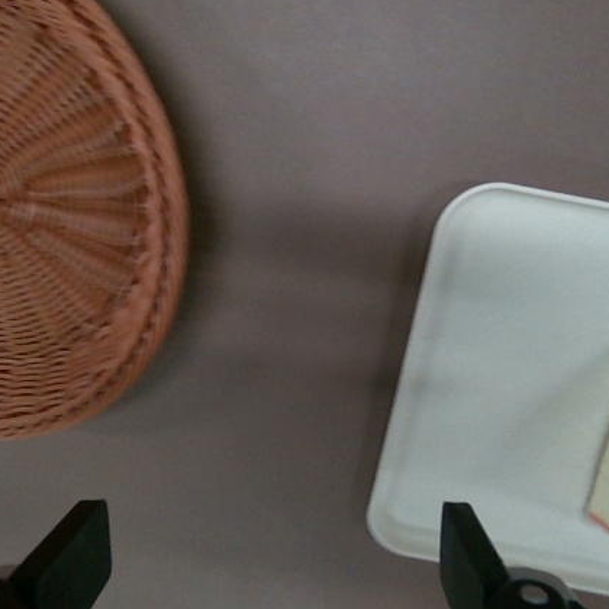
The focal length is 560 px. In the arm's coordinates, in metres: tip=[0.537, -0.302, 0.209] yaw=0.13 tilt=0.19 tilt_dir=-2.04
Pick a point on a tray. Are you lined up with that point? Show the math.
Tray: at (544, 284)
Spot straight below the gripper: (334, 307)
Error right in the picture ≈ 0.128 m
Error up in the picture ≈ 0.017 m
Picture right, in the arm's axes = (cos(yaw), sin(yaw)) = (cos(0.13), sin(0.13)) = (0.992, 0.130)
Picture up, in the arm's axes = (-sin(yaw), cos(yaw)) = (-0.130, 0.992)
Move = error right × picture right + error up × picture up = 0.128 × (0.992, 0.130) + 0.017 × (-0.130, 0.992) = (0.125, 0.034) m
Goal = tip + move = (0.537, -0.302) + (0.125, 0.034) = (0.662, -0.268) m
Distance to move = √(0.125² + 0.034²) = 0.130 m
Lined up (within 0.02 m)? 0.130 ≥ 0.02, so no
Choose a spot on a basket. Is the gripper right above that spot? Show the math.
Basket: at (22, 210)
Spot straight below the gripper: (334, 307)
Error right in the picture ≈ -0.189 m
Error up in the picture ≈ 0.063 m
Picture right, in the arm's axes = (cos(yaw), sin(yaw)) = (cos(0.13), sin(0.13)) = (0.992, 0.130)
Picture up, in the arm's axes = (-sin(yaw), cos(yaw)) = (-0.130, 0.992)
Move = error right × picture right + error up × picture up = -0.189 × (0.992, 0.130) + 0.063 × (-0.130, 0.992) = (-0.196, 0.038) m
Goal = tip + move = (0.537, -0.302) + (-0.196, 0.038) = (0.341, -0.264) m
Distance to move = √((-0.196)² + 0.038²) = 0.200 m
Lined up (within 0.02 m)? 0.200 ≥ 0.02, so no
